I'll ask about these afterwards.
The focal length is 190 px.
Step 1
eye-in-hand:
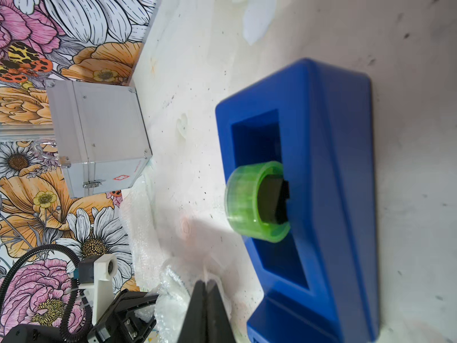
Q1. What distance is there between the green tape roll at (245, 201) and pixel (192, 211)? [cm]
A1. It's about 23.2 cm.

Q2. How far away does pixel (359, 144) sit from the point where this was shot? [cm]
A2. The depth is 10.7 cm.

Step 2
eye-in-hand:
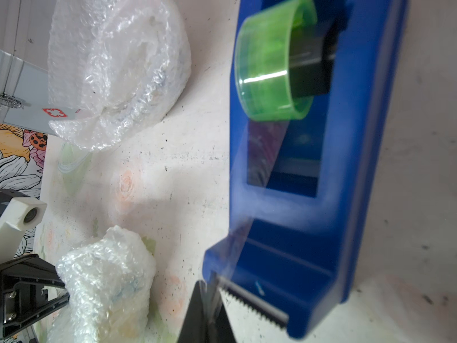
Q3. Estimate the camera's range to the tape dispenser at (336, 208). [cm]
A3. 7.4 cm.

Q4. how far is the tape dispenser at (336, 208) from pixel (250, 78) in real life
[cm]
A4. It comes to 5.4 cm.

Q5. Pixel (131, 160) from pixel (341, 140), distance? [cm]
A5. ~24.9 cm

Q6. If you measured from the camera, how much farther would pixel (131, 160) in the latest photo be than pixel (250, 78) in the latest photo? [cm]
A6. Looks like 17.8 cm.

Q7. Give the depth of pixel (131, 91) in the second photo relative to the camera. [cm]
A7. Looks like 14.9 cm.

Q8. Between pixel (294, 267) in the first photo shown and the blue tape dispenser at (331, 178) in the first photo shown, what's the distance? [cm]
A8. Just about 5.8 cm.

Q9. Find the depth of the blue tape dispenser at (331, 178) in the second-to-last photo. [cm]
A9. Approximately 9.1 cm.

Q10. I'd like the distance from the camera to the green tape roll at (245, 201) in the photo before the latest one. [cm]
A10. 9.9 cm from the camera.

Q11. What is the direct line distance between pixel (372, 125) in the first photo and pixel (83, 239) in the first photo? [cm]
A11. Straight line: 87.6 cm.

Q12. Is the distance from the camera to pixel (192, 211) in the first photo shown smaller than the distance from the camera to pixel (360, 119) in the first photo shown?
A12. No

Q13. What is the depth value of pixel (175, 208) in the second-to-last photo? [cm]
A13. 36.4 cm.

